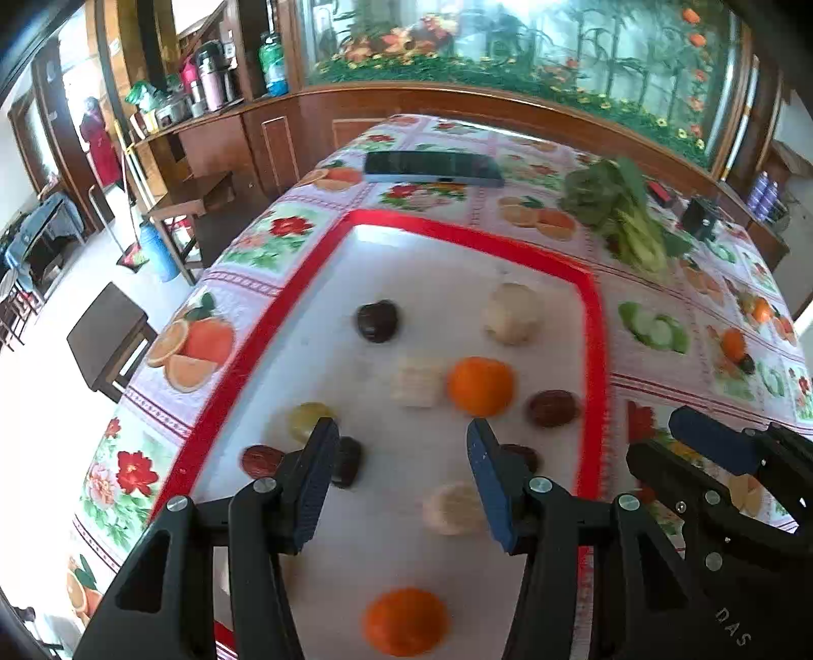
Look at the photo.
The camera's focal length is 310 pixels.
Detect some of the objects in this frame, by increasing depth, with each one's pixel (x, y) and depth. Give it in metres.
dark brown date: [258, 461], 0.141 m
dark brown date: [348, 460], 0.142 m
dark brown date: [532, 460], 0.144 m
green olive: [303, 419], 0.151 m
orange tangerine: [481, 387], 0.152 m
dark brown date: [551, 408], 0.157 m
white tray with red rim: [379, 289], 0.225 m
green leafy vegetable: [607, 197], 0.251 m
brown wooden stool: [194, 197], 0.940 m

